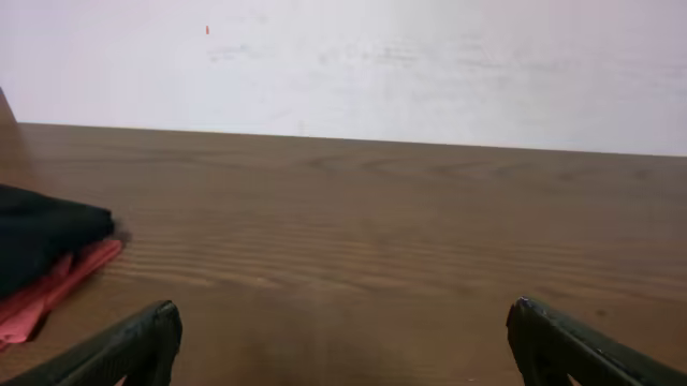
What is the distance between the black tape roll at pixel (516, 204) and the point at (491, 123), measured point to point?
not in view
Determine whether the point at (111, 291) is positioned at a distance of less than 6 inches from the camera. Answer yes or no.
no
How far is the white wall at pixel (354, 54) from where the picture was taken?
about 21.4 inches
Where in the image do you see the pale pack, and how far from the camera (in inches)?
not found
